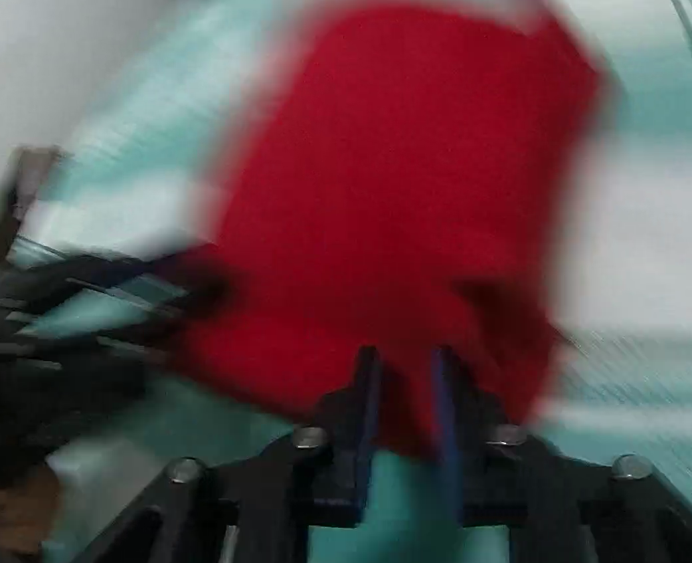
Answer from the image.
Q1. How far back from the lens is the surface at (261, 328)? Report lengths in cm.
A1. 16.2 cm.

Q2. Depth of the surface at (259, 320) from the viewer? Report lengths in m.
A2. 0.164 m.

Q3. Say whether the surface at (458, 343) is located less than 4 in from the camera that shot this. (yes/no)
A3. No.

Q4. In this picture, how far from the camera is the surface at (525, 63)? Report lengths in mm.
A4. 153 mm.

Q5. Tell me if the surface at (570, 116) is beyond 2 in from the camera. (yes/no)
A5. Yes.

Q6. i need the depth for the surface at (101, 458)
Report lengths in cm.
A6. 19.5 cm.

